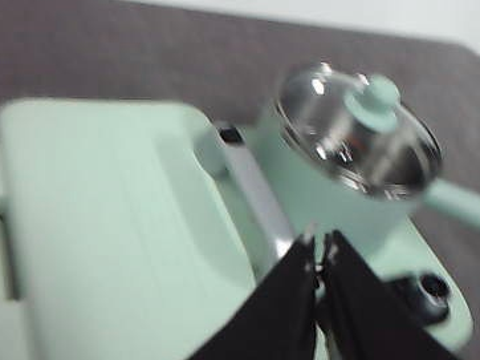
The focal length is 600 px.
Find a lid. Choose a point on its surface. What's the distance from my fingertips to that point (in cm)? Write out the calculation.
Where the fingertips would meet: at (325, 251), depth ≈ 12.3 cm
Lid: at (350, 122), depth ≈ 49.1 cm
Forward = object depth - fingertip depth = 49.1 - 12.3 = 36.8 cm
Right of the fingertips ≈ 2.4 cm
Down from the fingertips ≈ -1.7 cm
Total distance = √(forward² + right² + down²) = √(36.8² + 2.4² + (-1.7)²) = 36.9 cm
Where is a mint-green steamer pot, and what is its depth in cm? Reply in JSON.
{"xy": [350, 162], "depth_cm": 48.7}
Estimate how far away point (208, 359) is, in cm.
7.8
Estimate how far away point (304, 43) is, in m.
0.91
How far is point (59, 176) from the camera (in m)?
0.40
